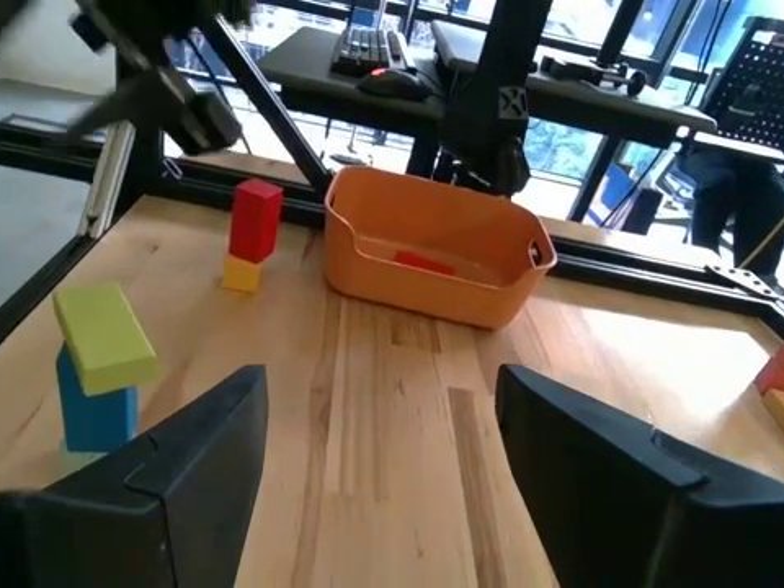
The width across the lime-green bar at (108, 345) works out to 0.030 meters.
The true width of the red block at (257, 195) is 0.039 meters.
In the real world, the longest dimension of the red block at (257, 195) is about 0.066 meters.
